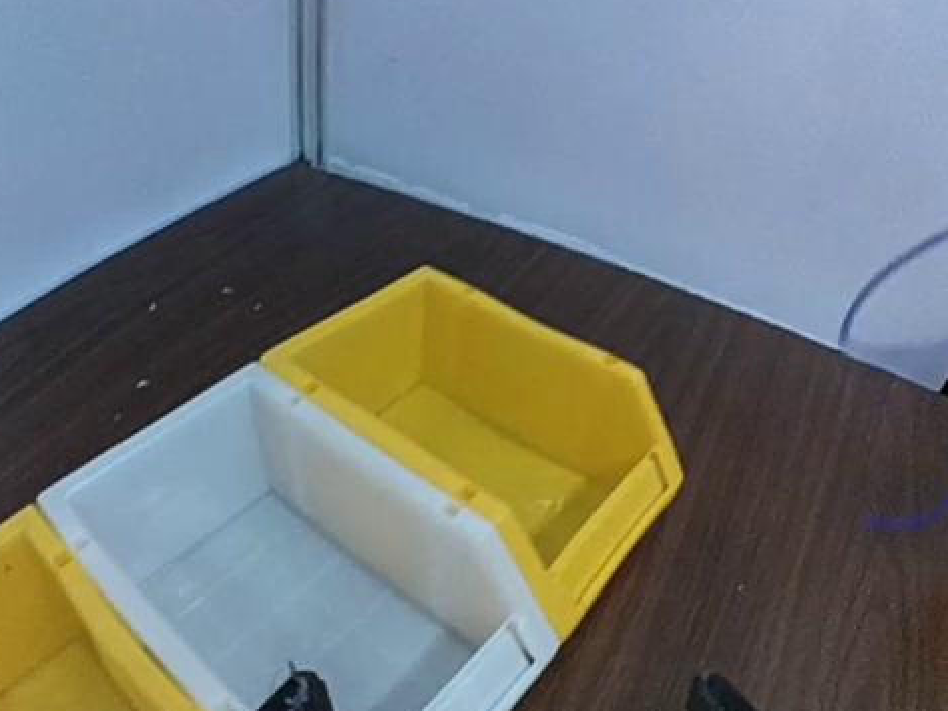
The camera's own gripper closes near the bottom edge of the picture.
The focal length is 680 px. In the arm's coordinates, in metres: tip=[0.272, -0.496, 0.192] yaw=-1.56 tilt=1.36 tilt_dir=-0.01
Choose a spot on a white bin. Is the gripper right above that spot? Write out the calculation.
White bin: at (444, 521)
Where the gripper would land: below the image
Error right in the image ≈ -0.015 m
Error up in the image ≈ 0.117 m
Image right, in the arm's axes = (cos(yaw), sin(yaw)) = (cos(-1.56), sin(-1.56)) = (0.011, -1.000)
Image up, in the arm's axes = (-sin(yaw), cos(yaw)) = (1.000, 0.011)
Move = error right × image right + error up × image up = -0.015 × (0.011, -1.000) + 0.117 × (1.000, 0.011) = (0.117, 0.016) m
Goal = tip + move = (0.272, -0.496) + (0.117, 0.016) = (0.389, -0.480) m
Length of the move = √(0.117² + 0.016²) = 0.118 m
Lined up (within 0.02 m)? 0.118 ≥ 0.02, so no
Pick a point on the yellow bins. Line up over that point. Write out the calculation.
Yellow bins: at (615, 460)
Where the gripper would land: below the image
Error right in the image ≈ 0.069 m
Error up in the image ≈ 0.204 m
Image right, in the arm's axes = (cos(yaw), sin(yaw)) = (cos(-1.56), sin(-1.56)) = (0.011, -1.000)
Image up, in the arm's axes = (-sin(yaw), cos(yaw)) = (1.000, 0.011)
Move = error right × image right + error up × image up = 0.069 × (0.011, -1.000) + 0.204 × (1.000, 0.011) = (0.205, -0.067) m
Goal = tip + move = (0.272, -0.496) + (0.205, -0.067) = (0.477, -0.563) m
Length of the move = √(0.205² + (-0.067)²) = 0.216 m
Lined up already (within 0.02 m)? 0.216 ≥ 0.02, so no
